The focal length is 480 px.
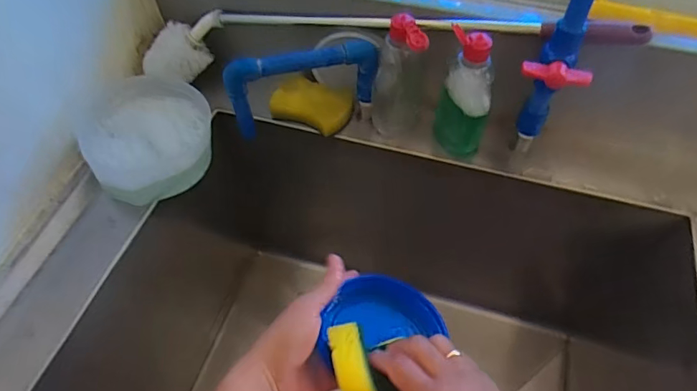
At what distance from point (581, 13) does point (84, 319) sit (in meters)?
0.571

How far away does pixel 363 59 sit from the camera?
54.9cm

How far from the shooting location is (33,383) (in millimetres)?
443

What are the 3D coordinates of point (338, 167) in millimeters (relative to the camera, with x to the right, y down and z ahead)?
(-17, -51, 849)

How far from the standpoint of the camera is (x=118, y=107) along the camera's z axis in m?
0.601

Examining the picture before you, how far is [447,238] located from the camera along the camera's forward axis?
0.953 meters

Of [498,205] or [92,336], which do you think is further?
[498,205]

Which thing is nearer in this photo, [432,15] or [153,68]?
[432,15]

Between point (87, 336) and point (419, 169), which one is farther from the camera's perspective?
point (419, 169)

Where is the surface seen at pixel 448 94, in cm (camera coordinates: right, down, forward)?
(11.7, -11.8, 55.6)

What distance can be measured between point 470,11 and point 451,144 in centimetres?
16.0

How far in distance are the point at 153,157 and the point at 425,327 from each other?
35.6 centimetres

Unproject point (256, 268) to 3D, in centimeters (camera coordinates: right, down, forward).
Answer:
(-18.7, 14.9, 96.3)

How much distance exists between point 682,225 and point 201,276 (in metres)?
0.734

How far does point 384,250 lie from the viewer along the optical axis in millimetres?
988

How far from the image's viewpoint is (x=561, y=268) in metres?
0.875

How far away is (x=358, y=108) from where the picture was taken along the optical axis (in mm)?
642

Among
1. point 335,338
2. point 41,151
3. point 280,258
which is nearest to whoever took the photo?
point 335,338

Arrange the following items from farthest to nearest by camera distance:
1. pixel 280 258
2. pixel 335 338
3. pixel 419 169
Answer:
pixel 280 258 → pixel 419 169 → pixel 335 338

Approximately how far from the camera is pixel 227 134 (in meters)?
0.739

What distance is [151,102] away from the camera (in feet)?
1.994

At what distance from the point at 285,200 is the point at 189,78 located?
1.044 feet

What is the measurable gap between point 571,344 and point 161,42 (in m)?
0.820
